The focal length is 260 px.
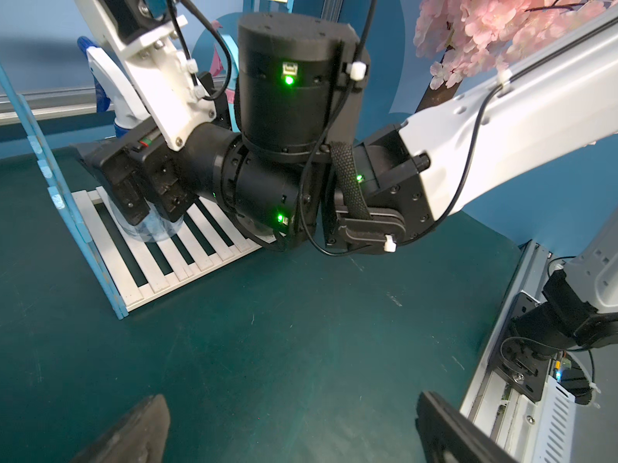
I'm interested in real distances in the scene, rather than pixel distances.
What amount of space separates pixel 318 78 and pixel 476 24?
0.422 metres

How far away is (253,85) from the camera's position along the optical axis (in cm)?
13.9

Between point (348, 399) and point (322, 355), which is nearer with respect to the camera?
point (348, 399)

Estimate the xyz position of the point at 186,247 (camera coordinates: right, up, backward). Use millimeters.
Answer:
(-172, -22, -352)

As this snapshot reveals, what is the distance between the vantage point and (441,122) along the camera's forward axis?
17.5 centimetres

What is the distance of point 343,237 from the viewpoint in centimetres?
17.9

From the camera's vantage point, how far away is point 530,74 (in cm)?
16.6

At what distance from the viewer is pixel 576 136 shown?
0.533ft

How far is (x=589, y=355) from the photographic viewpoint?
44.7cm

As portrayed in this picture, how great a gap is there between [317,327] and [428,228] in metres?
0.215

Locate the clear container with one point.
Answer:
[155,235]

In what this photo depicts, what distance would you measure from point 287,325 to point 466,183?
0.817 feet

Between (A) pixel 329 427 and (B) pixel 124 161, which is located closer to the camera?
(B) pixel 124 161

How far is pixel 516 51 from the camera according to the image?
0.421 metres

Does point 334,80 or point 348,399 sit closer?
point 334,80

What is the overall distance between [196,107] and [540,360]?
544 millimetres

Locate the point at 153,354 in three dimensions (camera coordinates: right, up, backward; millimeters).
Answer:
(-171, -127, -266)

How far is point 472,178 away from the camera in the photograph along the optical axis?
0.174 metres
